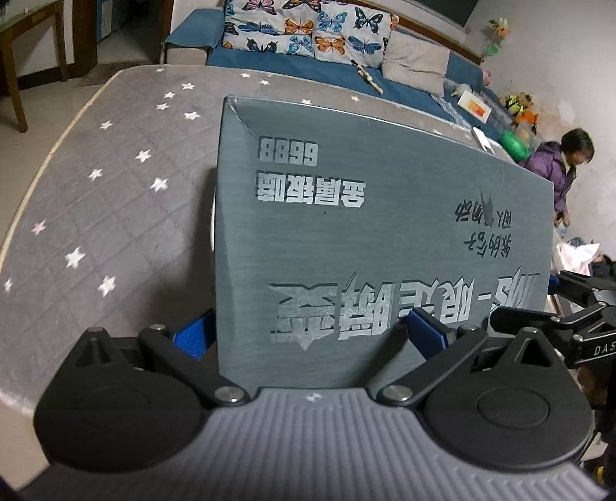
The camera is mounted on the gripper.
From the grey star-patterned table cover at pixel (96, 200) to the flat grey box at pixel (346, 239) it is 13 inches.
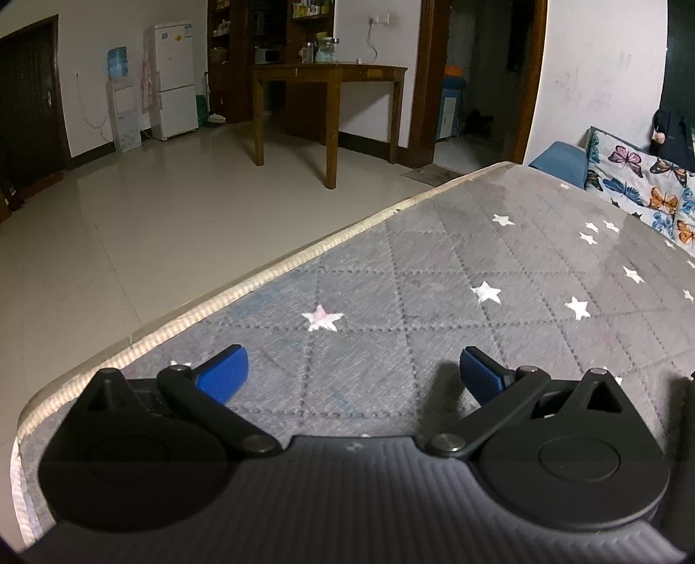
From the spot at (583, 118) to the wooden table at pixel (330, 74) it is 59 inches.
